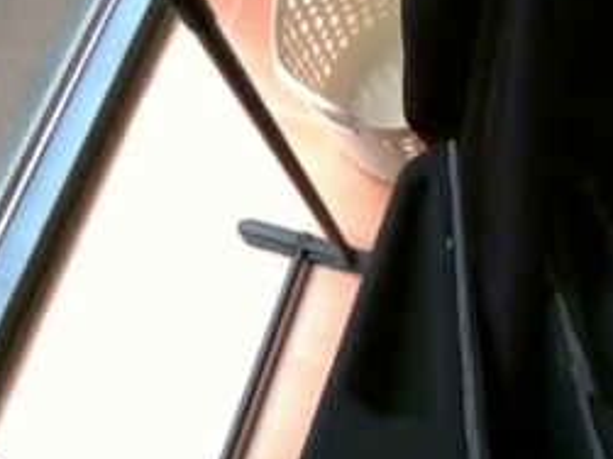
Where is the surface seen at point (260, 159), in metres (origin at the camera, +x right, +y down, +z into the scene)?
(-0.077, -0.129, 1.477)

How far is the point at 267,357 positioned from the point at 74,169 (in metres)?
0.506

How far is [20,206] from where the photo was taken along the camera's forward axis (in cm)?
151.1

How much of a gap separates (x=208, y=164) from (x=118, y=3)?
38.9 cm

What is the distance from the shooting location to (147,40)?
1.604 m

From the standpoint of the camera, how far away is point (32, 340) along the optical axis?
1.470 m

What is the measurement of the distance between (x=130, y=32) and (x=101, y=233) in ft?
1.282

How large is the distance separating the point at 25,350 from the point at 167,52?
24.02 inches

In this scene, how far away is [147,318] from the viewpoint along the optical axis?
143.0 centimetres

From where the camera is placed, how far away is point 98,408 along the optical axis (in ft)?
4.576

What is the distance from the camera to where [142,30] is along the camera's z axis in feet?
5.238

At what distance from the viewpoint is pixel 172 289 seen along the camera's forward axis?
56.55 inches

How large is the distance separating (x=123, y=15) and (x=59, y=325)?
60.1 centimetres

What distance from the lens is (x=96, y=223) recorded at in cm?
151.7

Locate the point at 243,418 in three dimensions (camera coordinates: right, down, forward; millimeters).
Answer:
(-95, 303, 1321)

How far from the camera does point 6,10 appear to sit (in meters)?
1.403

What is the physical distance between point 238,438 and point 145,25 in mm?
807

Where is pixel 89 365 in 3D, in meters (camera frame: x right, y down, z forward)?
(-0.358, 0.227, 1.427)
